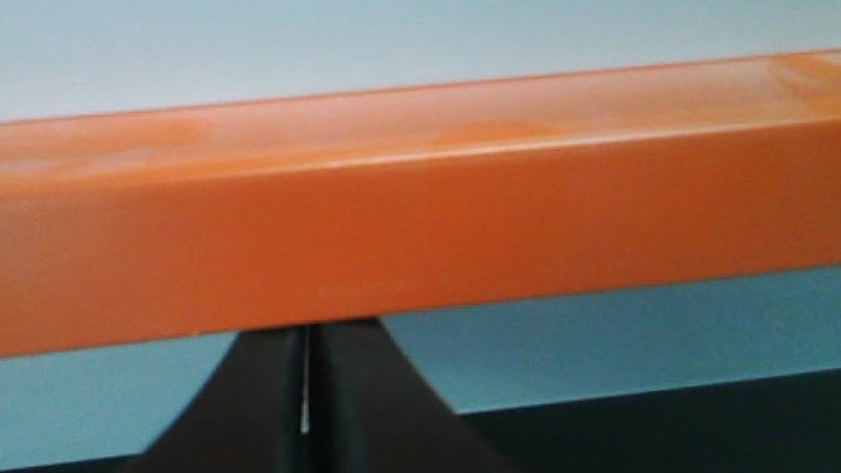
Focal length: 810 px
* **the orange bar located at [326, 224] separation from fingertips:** 2.8 cm
